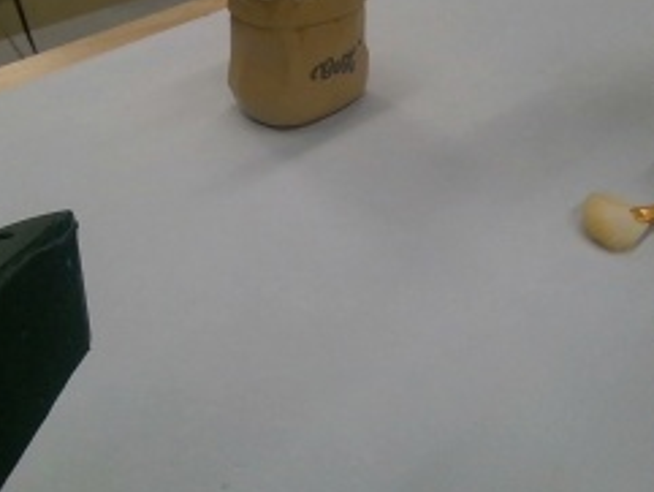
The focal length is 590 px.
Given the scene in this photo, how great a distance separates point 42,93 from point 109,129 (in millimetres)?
85

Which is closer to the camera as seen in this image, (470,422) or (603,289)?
(470,422)

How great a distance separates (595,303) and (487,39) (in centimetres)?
25.0

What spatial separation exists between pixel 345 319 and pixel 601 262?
0.360 ft

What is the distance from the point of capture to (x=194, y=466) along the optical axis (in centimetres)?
19.1

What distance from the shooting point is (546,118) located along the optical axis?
0.33m

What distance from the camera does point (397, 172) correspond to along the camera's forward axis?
303 millimetres

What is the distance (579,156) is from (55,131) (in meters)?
0.30

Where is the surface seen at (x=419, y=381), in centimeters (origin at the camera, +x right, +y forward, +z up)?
(3.2, 21.0, -4.8)

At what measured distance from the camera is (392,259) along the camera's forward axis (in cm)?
25.6

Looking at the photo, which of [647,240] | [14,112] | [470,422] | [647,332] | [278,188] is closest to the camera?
[470,422]

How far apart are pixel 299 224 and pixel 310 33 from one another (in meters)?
0.10

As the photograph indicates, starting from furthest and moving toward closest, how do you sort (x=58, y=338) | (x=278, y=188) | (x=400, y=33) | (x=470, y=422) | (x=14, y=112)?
1. (x=400, y=33)
2. (x=14, y=112)
3. (x=278, y=188)
4. (x=470, y=422)
5. (x=58, y=338)

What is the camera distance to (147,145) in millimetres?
338

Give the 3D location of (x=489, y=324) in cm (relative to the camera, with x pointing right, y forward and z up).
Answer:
(6.2, 22.7, -3.0)

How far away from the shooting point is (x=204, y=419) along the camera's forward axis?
0.20m

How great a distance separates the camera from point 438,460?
188mm

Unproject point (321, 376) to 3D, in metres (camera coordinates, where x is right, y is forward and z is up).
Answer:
(-0.002, 0.214, -0.047)

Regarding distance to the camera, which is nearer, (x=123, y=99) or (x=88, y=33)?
(x=123, y=99)

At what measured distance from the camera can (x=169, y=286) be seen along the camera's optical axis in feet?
0.83

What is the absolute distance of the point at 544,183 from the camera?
0.947 ft

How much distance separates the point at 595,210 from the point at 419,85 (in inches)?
6.10
